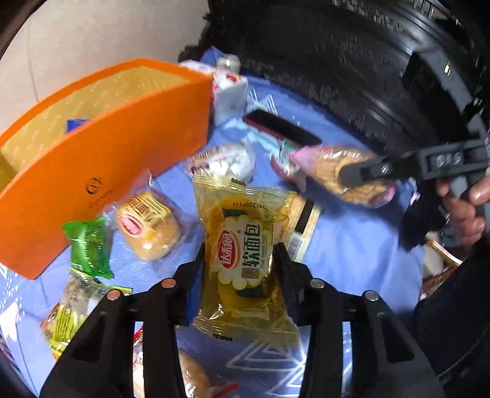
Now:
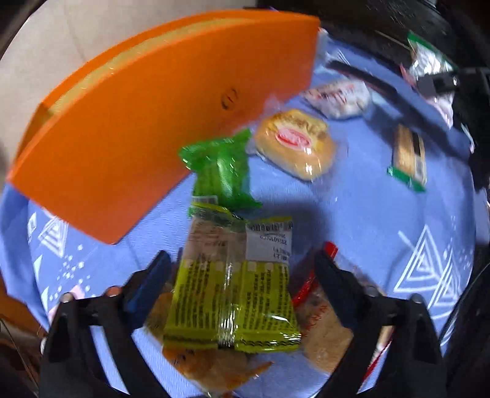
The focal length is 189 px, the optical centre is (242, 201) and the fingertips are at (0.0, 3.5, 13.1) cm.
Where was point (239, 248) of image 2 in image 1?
[84, 306]
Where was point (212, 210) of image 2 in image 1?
[78, 274]
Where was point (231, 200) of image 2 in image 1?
[89, 270]
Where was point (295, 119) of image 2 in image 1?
[141, 205]
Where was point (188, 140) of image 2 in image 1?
[66, 218]
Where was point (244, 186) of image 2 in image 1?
[106, 257]
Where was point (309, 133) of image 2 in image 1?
[145, 220]
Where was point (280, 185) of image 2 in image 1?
[129, 261]
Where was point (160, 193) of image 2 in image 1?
[60, 248]
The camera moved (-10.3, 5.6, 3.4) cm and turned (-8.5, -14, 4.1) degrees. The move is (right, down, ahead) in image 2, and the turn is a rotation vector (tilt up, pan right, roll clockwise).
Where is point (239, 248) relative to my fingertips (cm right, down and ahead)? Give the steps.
Match in image 1: (84, 306)
Lens distortion: too large to triangulate
Depth: about 11.4 cm
Right of the camera = (x - centre x) * depth / focal length = (239 - 242) * 11.4 / 189 = -0.2 cm
Down from the camera = (y - centre y) * depth / focal length = (248 - 201) * 11.4 / 189 = 2.8 cm
From the fingertips = (right, down, depth) - fingertips = (-0.2, 2.8, 11.4) - (0.0, 3.5, 13.1) = (-0.2, -0.7, -1.7) cm
Between the fingers? yes
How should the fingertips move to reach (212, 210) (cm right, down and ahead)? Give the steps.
Match in image 1: (78, 274)
Lens distortion: too large to triangulate
Depth: about 13.7 cm
Right of the camera = (x - centre x) * depth / focal length = (212 - 242) * 13.7 / 189 = -2.2 cm
Down from the camera = (y - centre y) * depth / focal length = (210 - 201) * 13.7 / 189 = 0.7 cm
From the fingertips = (right, down, depth) - fingertips = (-2.2, 0.7, 13.7) - (0.0, 3.5, 13.1) = (-2.2, -2.8, 0.6) cm
Between the fingers? no
